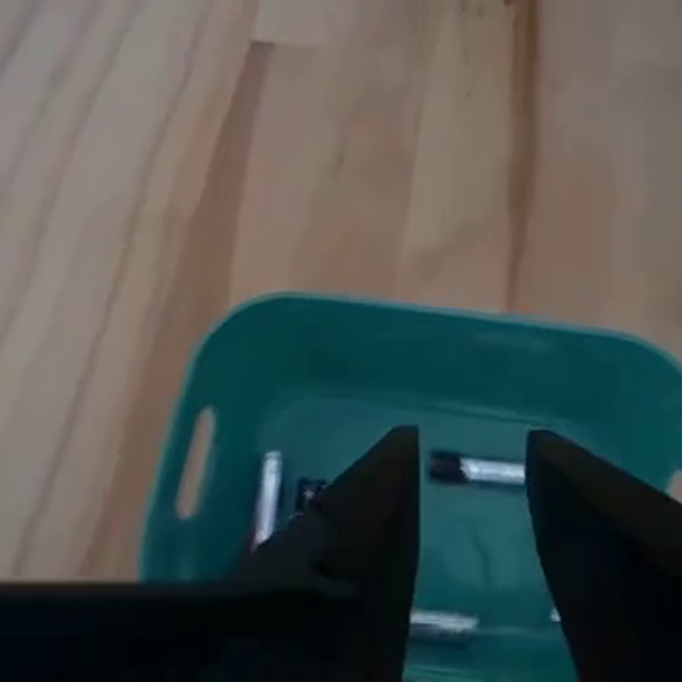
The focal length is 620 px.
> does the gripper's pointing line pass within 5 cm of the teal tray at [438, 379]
Yes
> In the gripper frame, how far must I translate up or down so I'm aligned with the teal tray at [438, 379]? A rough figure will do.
Down 3 cm.
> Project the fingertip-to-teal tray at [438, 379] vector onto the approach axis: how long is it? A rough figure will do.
Roughly 11 cm.
